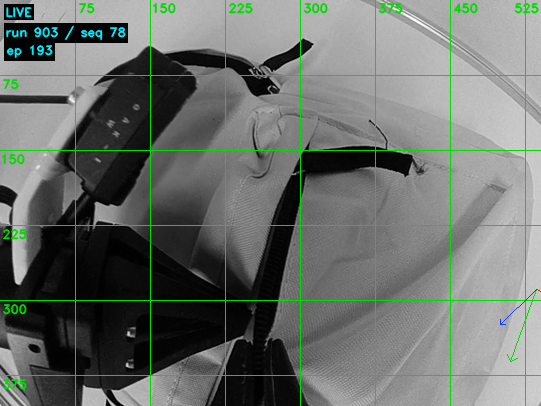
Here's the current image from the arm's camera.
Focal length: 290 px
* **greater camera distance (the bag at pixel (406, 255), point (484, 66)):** point (484, 66)
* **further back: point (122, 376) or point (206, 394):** point (206, 394)
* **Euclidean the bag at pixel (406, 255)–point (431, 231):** 0.030 m
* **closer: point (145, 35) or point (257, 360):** point (257, 360)
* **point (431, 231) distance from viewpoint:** 0.190 m
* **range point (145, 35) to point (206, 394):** 0.378 m
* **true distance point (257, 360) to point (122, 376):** 0.074 m
